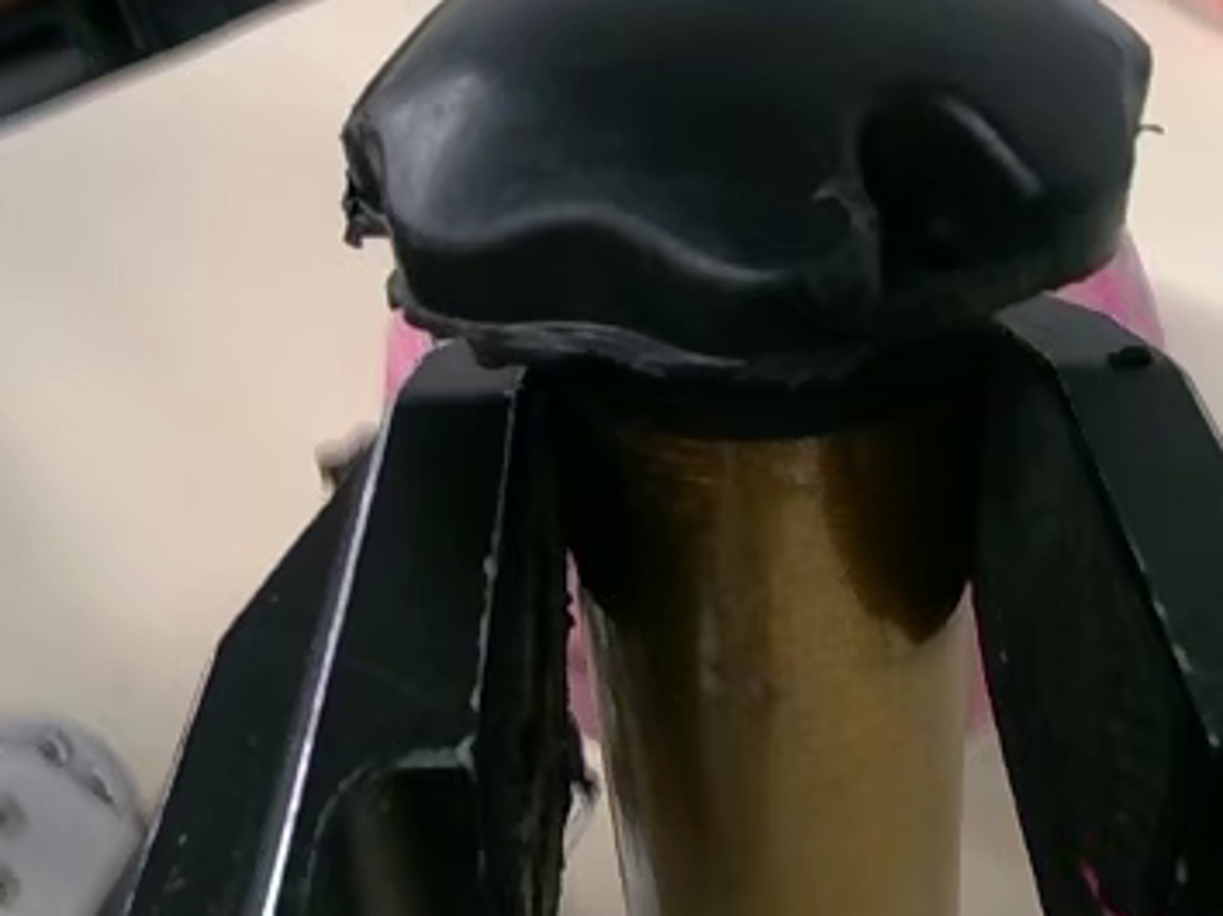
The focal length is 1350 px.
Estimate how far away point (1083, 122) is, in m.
0.071
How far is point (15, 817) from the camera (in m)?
0.236
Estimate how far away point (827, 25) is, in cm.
7.1
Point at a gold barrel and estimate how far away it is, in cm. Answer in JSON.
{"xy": [772, 582], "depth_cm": 8.2}
